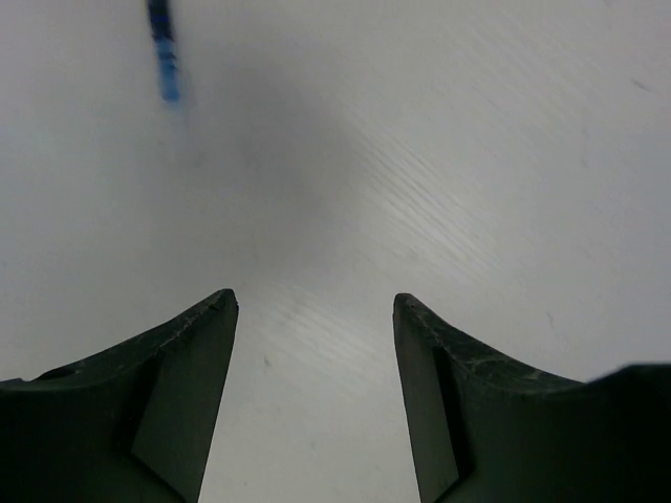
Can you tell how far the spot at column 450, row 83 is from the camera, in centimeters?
Estimated at 19.5 cm.
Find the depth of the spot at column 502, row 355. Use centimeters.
Somewhere near 8.8 cm.
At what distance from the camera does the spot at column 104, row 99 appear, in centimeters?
19.3 cm, roughly.
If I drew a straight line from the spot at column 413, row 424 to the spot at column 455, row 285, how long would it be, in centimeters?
Best guess: 12.4 cm.
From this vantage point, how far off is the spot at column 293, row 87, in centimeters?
Close to 19.4 cm.
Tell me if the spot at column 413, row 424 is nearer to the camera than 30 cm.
Yep
